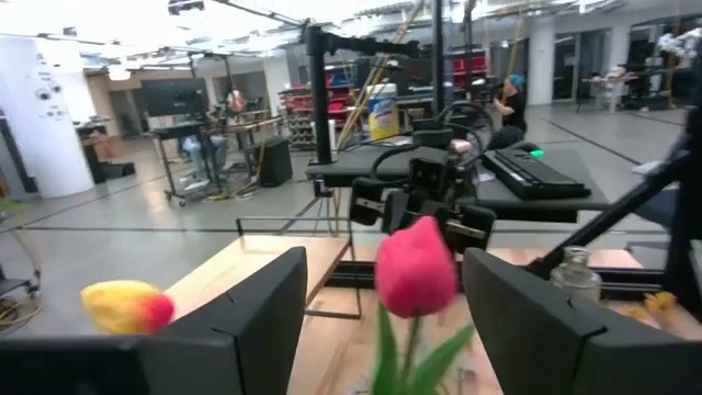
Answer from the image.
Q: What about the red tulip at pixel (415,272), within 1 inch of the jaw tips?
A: no
